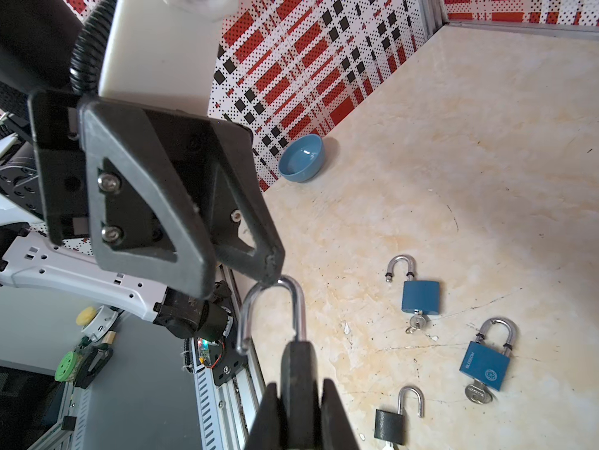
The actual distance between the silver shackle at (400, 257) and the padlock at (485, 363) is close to 6.5 in.
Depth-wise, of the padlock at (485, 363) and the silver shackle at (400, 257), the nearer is the padlock.
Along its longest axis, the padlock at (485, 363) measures 2.9 in.
